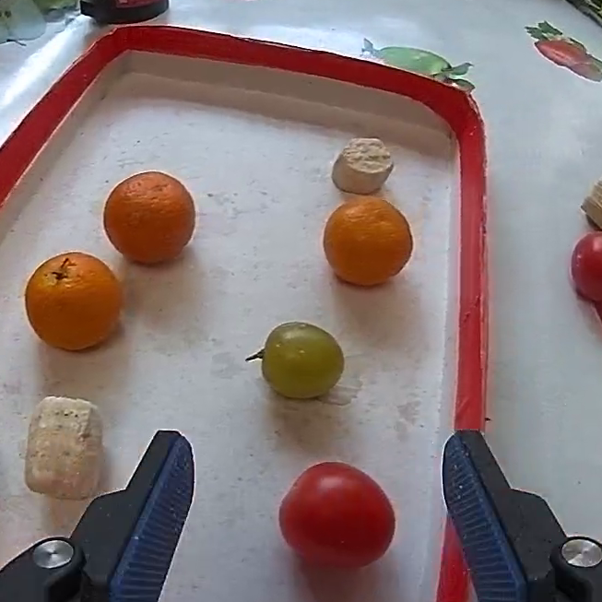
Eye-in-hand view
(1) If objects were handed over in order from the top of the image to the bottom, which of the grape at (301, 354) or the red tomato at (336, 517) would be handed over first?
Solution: the grape
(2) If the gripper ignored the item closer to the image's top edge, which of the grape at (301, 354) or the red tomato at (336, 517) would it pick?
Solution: the red tomato
